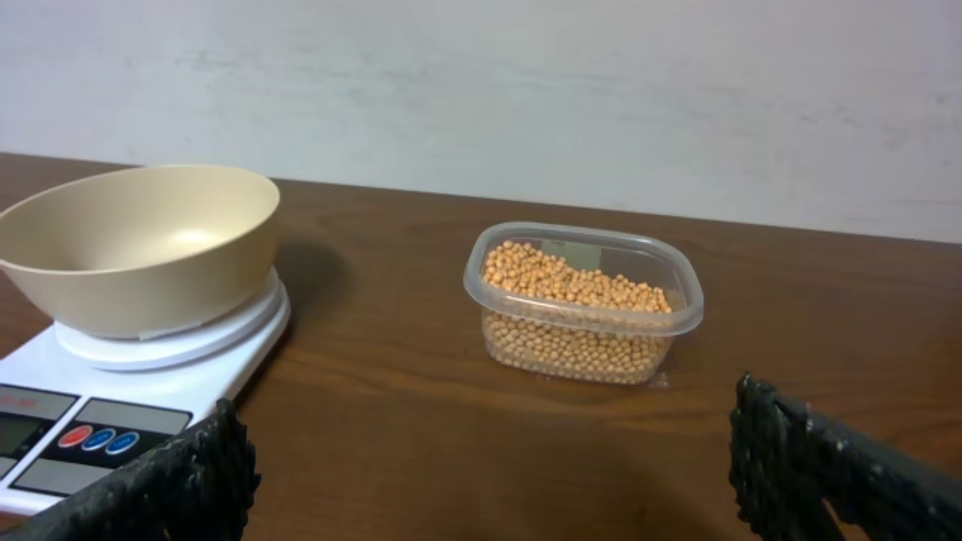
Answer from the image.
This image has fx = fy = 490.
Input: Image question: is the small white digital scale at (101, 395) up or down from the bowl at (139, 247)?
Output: Down
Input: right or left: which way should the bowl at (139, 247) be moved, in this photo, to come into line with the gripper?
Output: Right
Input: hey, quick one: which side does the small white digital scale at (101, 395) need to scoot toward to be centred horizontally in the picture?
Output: Right
